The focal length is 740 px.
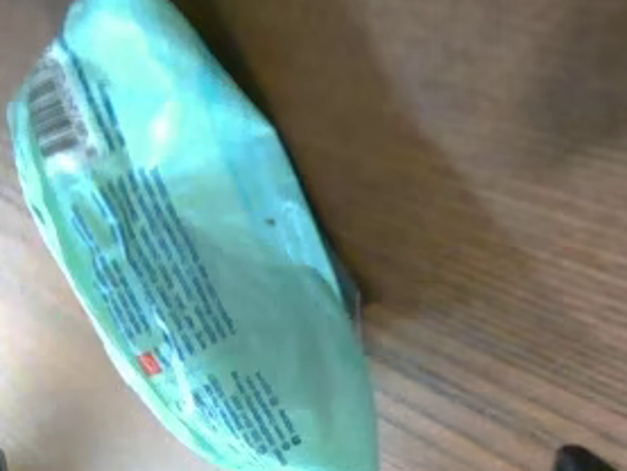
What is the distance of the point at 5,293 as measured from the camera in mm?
311

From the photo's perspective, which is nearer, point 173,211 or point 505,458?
point 173,211

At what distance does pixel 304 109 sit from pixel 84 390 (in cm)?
20.4

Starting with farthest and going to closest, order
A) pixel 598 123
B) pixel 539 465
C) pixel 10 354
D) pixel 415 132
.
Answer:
pixel 10 354, pixel 539 465, pixel 415 132, pixel 598 123

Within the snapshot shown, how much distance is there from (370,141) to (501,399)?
2.35 inches

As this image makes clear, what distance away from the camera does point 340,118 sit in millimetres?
144

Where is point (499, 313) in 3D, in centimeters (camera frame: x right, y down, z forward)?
(3.5, 1.5, 14.3)

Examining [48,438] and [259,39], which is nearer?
[259,39]

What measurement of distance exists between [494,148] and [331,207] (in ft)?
0.14

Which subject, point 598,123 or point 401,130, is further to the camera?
point 401,130

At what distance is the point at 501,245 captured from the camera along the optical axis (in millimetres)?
135

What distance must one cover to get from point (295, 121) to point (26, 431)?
1.026 ft

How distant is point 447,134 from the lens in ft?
0.43

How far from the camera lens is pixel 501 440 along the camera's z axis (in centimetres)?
16.0

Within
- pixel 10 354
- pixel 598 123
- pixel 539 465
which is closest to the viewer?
pixel 598 123

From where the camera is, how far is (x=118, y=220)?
0.13 meters

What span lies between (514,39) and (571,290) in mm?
45

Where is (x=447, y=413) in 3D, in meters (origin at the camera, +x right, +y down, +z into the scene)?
(0.029, 0.039, 0.166)

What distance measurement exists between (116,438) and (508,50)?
0.25 meters

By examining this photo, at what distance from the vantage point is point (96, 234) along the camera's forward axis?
5.20 inches

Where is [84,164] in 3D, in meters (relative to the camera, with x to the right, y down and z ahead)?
(-0.041, -0.013, 0.130)

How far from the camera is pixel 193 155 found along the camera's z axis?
0.13m

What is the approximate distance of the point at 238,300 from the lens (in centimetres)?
13.6
